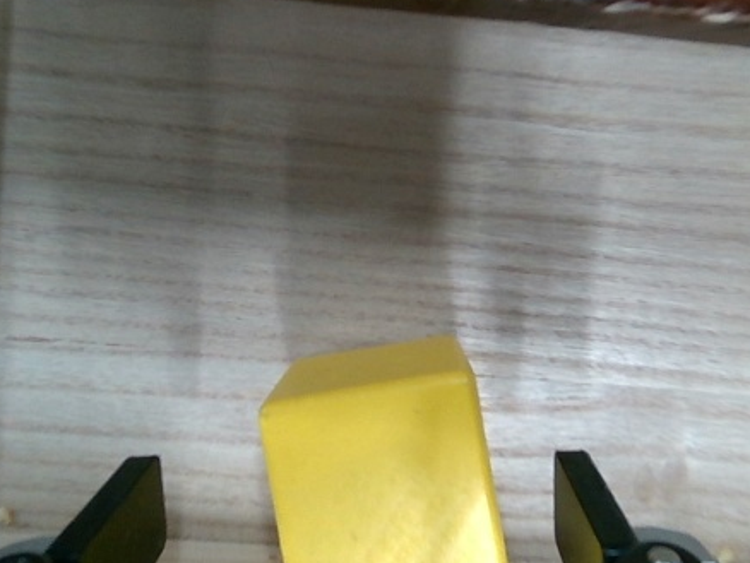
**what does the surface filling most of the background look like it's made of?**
It looks like light wood with a visible grain.

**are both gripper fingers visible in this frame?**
Yes, both are visible.

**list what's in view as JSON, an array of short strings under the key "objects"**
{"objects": ["yellow block", "left gripper finger", "right gripper finger", "wood-grain surface"]}

**Check the distance from my fingertips to the block at (387, 474).**
20 millimetres

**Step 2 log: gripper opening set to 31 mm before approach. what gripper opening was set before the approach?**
The gripper opening was set to 31 mm.

